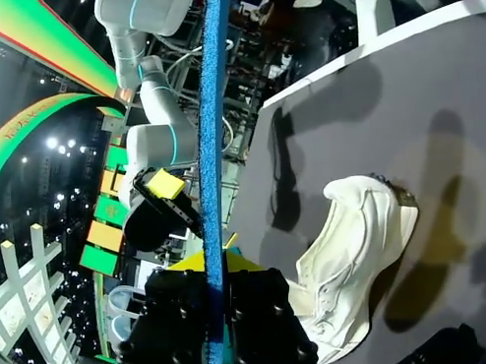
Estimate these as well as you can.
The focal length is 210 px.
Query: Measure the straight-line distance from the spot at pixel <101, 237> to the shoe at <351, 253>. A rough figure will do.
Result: 7.6 m.
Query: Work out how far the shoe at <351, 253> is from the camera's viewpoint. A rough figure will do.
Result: 0.2 m.
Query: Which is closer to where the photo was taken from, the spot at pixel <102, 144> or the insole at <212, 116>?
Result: The insole at <212, 116>.
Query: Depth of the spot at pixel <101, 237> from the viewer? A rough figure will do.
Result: 5.7 m.
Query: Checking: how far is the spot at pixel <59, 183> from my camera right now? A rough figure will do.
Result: 4.4 m.
